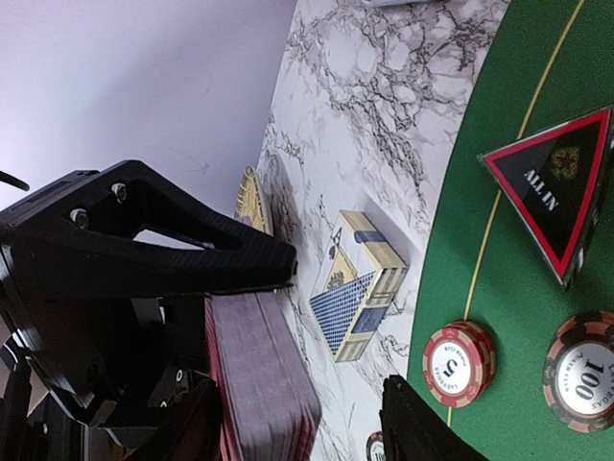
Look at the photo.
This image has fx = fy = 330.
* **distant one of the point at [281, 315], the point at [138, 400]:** point at [138, 400]
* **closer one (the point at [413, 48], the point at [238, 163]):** point at [413, 48]
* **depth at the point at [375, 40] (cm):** 22.4
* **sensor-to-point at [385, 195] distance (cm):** 21.5
